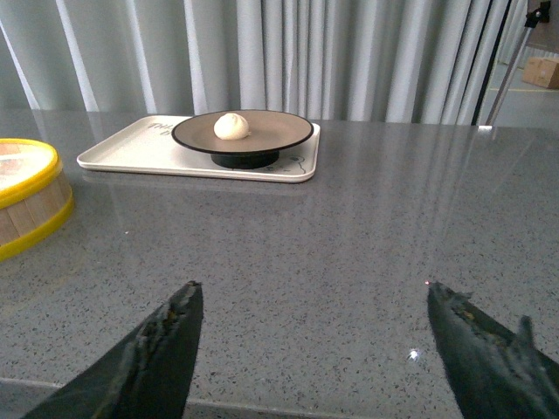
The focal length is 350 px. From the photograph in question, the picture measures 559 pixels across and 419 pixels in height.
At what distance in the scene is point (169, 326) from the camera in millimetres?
77

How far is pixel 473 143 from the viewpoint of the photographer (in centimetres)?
66.1

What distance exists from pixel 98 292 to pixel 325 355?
8.13 inches

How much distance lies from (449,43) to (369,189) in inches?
16.48

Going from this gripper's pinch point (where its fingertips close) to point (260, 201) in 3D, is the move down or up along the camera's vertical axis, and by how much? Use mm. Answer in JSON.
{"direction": "up", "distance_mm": 39}

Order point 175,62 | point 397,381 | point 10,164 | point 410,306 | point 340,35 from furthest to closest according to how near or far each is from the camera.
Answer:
point 175,62, point 340,35, point 10,164, point 410,306, point 397,381

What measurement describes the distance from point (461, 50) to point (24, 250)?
80.1 cm

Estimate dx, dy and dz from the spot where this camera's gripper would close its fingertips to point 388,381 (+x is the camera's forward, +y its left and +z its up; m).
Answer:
(0.135, -0.066, -0.092)

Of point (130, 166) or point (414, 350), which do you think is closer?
point (414, 350)

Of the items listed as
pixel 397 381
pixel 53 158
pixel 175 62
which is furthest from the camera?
pixel 175 62

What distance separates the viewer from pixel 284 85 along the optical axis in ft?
2.47

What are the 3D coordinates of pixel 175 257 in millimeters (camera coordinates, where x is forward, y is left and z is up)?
(355, 107, -44)

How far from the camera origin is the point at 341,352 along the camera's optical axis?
0.26 metres

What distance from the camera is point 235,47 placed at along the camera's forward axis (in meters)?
0.77

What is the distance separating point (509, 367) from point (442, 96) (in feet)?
2.60

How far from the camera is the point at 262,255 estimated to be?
1.173 ft

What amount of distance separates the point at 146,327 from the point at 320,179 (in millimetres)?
457

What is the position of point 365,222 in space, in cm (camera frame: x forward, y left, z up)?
(41.4, -10.2, -1.0)

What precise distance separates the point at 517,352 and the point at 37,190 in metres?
0.42

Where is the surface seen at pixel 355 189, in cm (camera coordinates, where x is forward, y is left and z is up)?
(48.7, -10.5, 3.3)

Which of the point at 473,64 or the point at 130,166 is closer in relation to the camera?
the point at 130,166

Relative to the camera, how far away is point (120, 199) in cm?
46.3

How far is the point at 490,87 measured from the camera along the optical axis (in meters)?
0.74

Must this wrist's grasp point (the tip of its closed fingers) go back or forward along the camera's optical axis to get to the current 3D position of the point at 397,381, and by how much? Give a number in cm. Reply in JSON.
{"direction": "forward", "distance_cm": 13.6}

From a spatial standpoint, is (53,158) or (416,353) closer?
(416,353)

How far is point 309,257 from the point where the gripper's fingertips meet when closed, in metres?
0.26

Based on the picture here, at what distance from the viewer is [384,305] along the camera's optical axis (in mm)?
298
